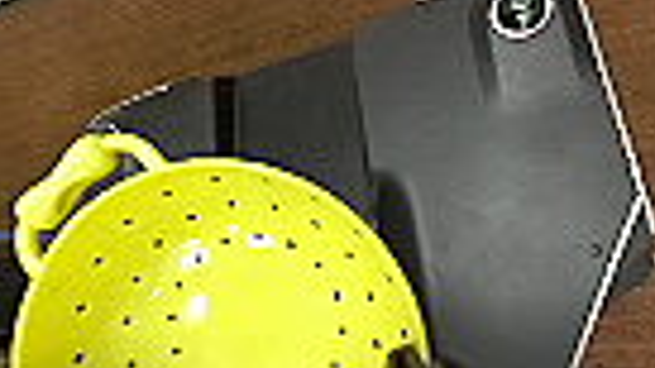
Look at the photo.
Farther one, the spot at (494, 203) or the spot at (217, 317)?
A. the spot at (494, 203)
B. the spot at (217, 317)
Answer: A.
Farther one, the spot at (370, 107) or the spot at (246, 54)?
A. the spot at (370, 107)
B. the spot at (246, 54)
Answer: B.
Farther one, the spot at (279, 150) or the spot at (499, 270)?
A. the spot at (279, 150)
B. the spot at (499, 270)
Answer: A.
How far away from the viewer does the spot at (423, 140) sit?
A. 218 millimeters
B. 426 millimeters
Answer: B.
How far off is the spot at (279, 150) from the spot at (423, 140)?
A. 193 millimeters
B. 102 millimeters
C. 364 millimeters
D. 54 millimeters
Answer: A.
